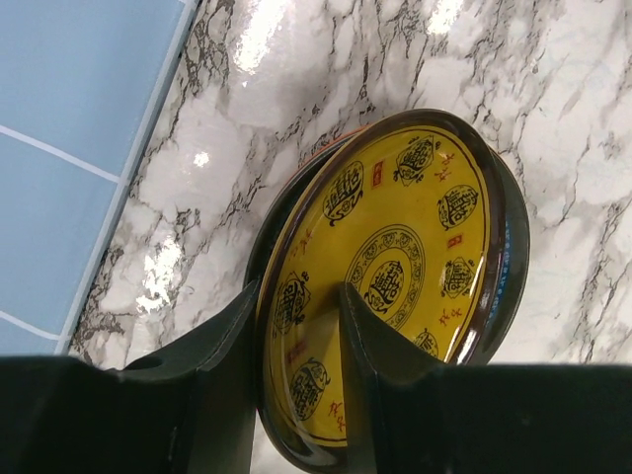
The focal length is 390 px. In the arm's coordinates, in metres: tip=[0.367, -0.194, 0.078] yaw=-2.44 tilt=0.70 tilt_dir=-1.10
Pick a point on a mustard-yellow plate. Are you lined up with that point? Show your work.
Mustard-yellow plate: at (400, 217)
Where the gripper would land, going straight down: (302, 290)
Gap right in the image ~ 0.046 m
Gap up in the image ~ 0.024 m
Image right, in the arm's axes = (cos(yaw), sin(yaw)) = (cos(-2.44), sin(-2.44)) = (-0.764, -0.645)
Image up, in the arm's axes = (-sin(yaw), cos(yaw)) = (0.645, -0.764)
Move = gap right * image right + gap up * image up = 0.046 * (-0.764, -0.645) + 0.024 * (0.645, -0.764) = (-0.020, -0.048) m
New position = tip + move = (0.367, -0.194) + (-0.020, -0.048) = (0.347, -0.242) m
Distance to move = sqrt((-0.020)**2 + (-0.048)**2) = 0.052 m
Lined up (within 0.02 m)? 0.052 >= 0.02, so no
